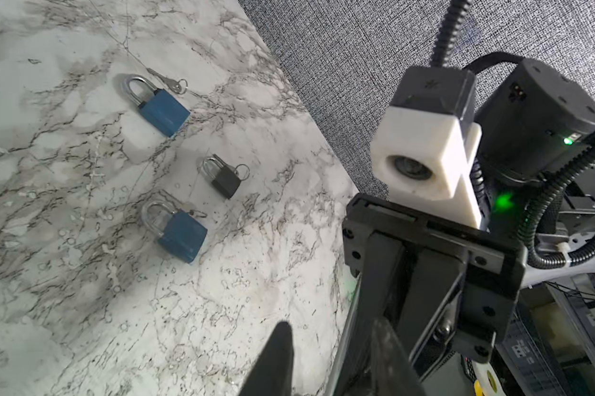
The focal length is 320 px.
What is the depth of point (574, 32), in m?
0.591
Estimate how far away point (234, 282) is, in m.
0.336
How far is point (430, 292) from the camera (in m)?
0.151
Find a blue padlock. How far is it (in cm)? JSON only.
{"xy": [163, 113], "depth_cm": 34.4}
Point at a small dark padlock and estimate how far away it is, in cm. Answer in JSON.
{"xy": [225, 180], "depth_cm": 38.2}
